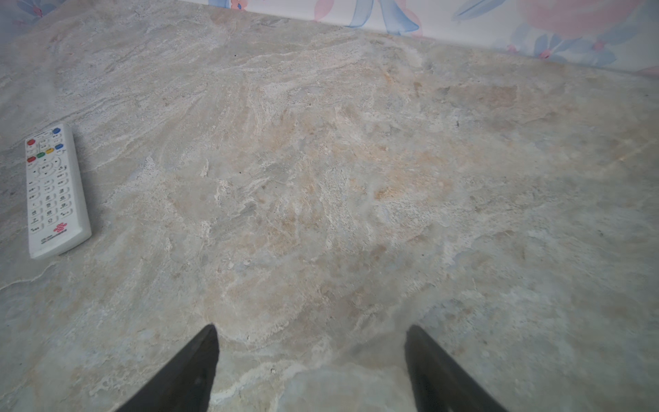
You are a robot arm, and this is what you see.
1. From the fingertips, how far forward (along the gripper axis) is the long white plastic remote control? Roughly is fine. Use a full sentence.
Along the tool axis, the long white plastic remote control sits beyond the tool tip by 15 centimetres.
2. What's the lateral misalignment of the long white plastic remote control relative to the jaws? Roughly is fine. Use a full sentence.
To line the gripper up with the long white plastic remote control, it needs to move 26 centimetres left.
